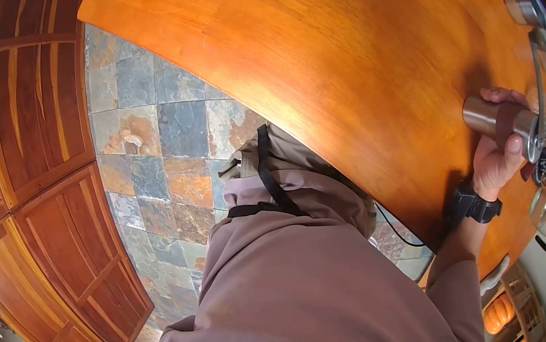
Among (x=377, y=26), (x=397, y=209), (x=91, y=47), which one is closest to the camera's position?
(x=377, y=26)

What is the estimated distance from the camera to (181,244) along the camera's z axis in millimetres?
1355

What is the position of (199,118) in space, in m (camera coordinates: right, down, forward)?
(-0.359, -0.264, 1.020)

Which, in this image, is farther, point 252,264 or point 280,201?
point 280,201

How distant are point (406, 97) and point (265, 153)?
10.64 inches

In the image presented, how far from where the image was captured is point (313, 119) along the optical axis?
0.785 feet

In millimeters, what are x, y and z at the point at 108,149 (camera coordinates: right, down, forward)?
(-1089, -152, 1154)

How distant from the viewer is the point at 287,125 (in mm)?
244

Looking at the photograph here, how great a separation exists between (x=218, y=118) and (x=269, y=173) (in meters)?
0.72

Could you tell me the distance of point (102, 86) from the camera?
0.97 metres

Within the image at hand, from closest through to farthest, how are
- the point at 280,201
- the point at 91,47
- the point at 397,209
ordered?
the point at 397,209 < the point at 280,201 < the point at 91,47

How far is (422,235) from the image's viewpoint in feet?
0.88

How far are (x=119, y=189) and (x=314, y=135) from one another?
1508mm

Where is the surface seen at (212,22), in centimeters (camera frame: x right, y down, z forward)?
(-6.5, -17.2, 20.3)

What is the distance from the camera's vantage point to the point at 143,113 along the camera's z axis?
1032 millimetres

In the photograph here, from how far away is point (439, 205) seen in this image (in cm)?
24.8

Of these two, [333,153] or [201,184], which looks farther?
[201,184]

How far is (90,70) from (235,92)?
4.666ft

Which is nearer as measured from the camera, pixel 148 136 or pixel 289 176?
pixel 289 176

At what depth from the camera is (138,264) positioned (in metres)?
1.56

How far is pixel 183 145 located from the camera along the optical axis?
1.09m

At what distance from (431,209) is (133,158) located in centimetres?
142.1

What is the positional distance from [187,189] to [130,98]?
0.64m
